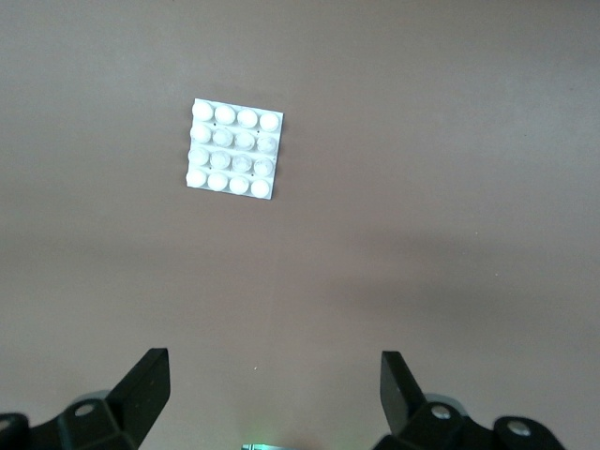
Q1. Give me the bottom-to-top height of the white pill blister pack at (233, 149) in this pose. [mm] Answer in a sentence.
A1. I'd say 17 mm.

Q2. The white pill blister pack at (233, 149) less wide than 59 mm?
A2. No.

